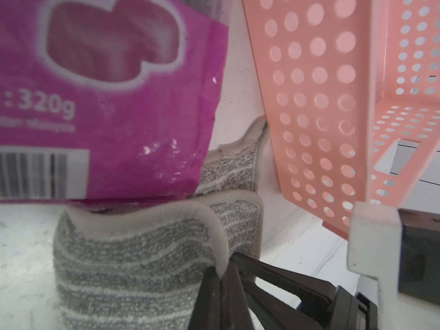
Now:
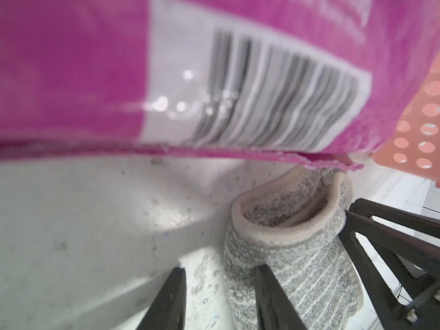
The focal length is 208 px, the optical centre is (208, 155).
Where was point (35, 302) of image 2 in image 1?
out of view
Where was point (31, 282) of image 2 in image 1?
out of view
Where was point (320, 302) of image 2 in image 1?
hidden
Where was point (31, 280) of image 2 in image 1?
out of view
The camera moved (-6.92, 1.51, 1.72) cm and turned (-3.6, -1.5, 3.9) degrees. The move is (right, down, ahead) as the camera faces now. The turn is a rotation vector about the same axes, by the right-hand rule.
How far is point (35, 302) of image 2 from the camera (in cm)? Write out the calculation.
Match in image 1: out of view, so can't triangulate
Estimated depth ≈ 6.4 cm
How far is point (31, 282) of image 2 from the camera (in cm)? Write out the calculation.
Match in image 1: out of view, so can't triangulate
Estimated depth ≈ 6.2 cm
